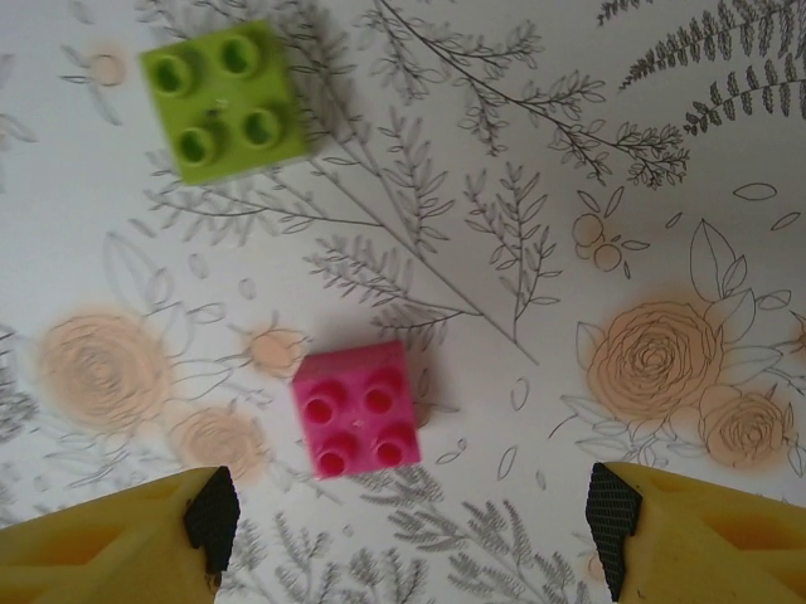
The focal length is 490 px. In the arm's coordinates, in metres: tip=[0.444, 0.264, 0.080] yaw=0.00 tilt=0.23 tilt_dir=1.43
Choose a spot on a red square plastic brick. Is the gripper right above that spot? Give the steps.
Red square plastic brick: at (354, 399)
Going straight down, the gripper lands at: (405, 398)
Error right in the picture ≈ -0.014 m
Error up in the picture ≈ 0.001 m
Picture right, in the arm's axes = (cos(yaw), sin(yaw)) = (cos(0.00), sin(0.00)) = (1.000, 0.000)
Picture up, in the arm's axes = (-sin(yaw), cos(yaw)) = (0.000, 1.000)
Move = error right × picture right + error up × picture up = -0.014 × (1.000, 0.000) + 0.001 × (0.000, 1.000) = (-0.014, 0.001) m
New position = tip + move = (0.444, 0.264) + (-0.014, 0.001) = (0.430, 0.265) m
Distance to move = √((-0.014)² + 0.001²) = 0.014 m
Lined up (within 0.02 m)? 0.014 < 0.02, so yes
